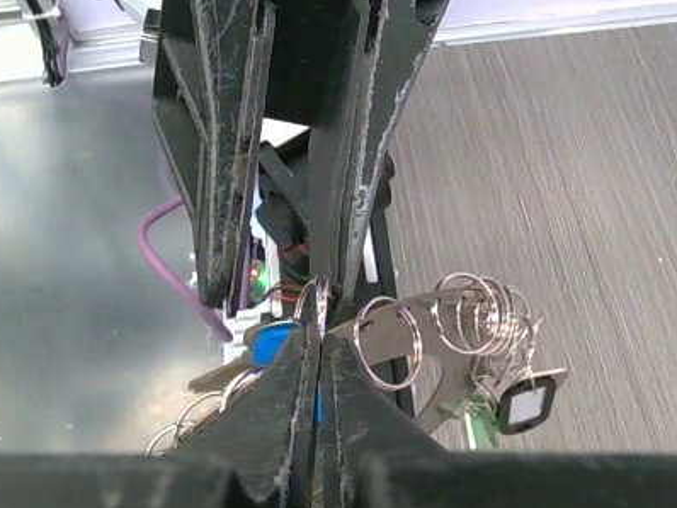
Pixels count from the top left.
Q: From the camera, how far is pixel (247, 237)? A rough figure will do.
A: 6in
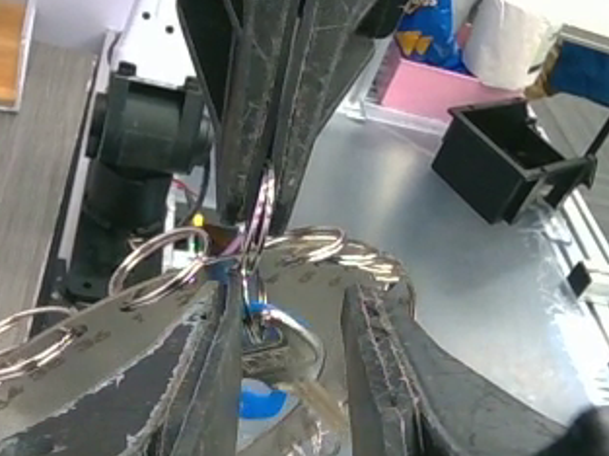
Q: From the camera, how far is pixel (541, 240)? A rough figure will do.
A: 33in
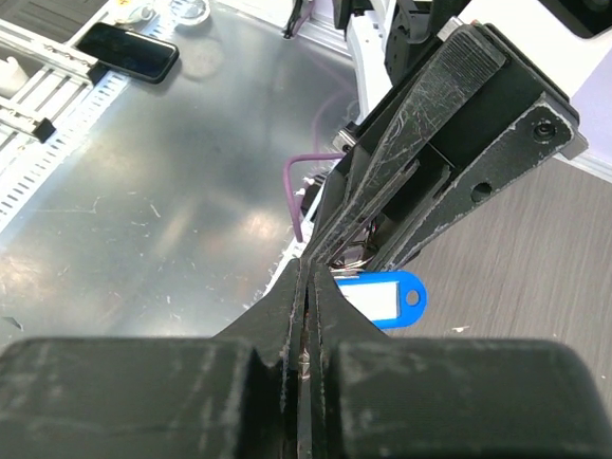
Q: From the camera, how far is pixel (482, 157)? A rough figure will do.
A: 6in
